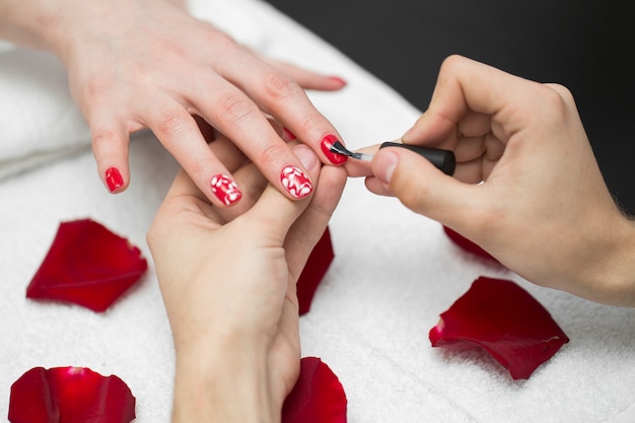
**Question:** What distance separates the dark red petal at pixel 500,326 from the camera?
[a] 37 cm
[b] 54 cm
**Answer:** [b]

